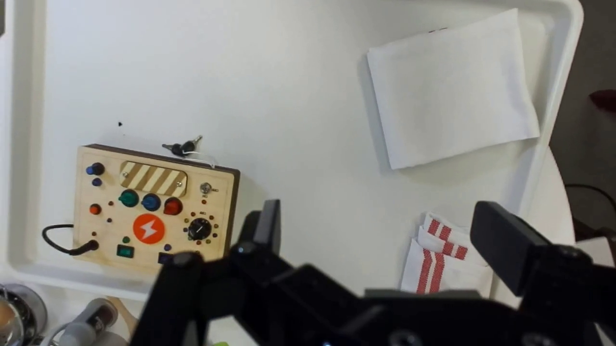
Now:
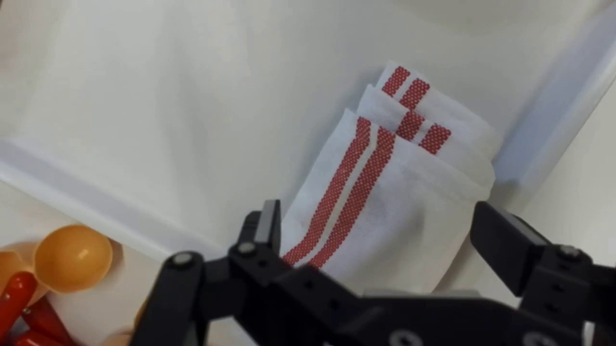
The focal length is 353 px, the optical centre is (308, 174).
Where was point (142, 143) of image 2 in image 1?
hidden
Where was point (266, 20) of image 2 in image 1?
[363, 209]
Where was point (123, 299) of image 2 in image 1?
out of view
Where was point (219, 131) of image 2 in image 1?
[355, 266]
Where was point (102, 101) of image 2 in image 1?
hidden
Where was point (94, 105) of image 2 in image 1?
hidden
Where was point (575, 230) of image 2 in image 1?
hidden
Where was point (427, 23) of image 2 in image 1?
[441, 187]
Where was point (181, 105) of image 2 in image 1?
[333, 260]
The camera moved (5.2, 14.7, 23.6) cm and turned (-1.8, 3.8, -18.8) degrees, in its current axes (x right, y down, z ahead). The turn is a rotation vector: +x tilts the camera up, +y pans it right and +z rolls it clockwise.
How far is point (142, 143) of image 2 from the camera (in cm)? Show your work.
Same point in image 1: hidden, so can't triangulate
Depth by eye ≈ 24.5 cm
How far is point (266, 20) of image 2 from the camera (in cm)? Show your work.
Same point in image 1: (363, 209)
Lens distortion: small
With the camera's turn undone = (363, 209) rotated by (1.8, -3.8, 18.8) degrees = (327, 210)
Shift in y = 210 − 20 = 190 px
Pixels from centre = 210 − 174 = 36 px
Depth = (focal length × move down − pixels from centre × move ahead) / shift = (353 × 14.7 − 36 × 23.6) / 190 = (5189.1 − 849.6) / 190 = 4339.5 / 190 = 22.8 cm
